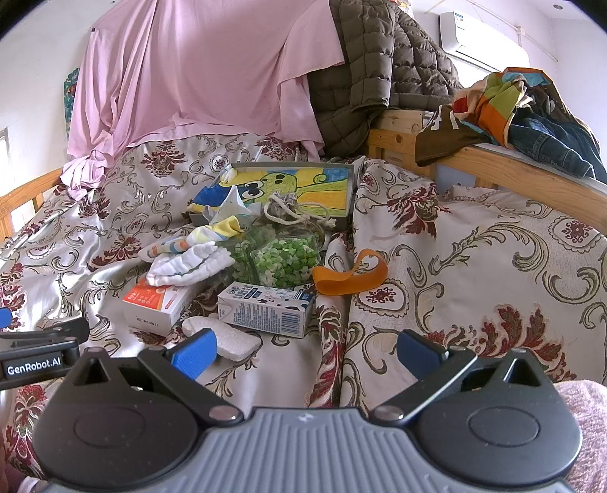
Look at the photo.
Less than 16cm from the camera: is that where the orange strap near (350, 276) is? (yes/no)
Answer:
No
The cloth near (189, 265): more than 70cm from the lens or not? (yes/no)
Answer:
No
What's the z-distance of the sock near (197, 236) from the camera, in centimetres?
Answer:
36.3
Which has the larger depth value, point (497, 297) or point (441, 254)?
Answer:
point (441, 254)
Say the depth of the blue-white carton near (265, 309). Use centimetres.
Answer:
32.2
How much distance separates the camera from point (361, 80), in centimetres?
Answer:
69.5
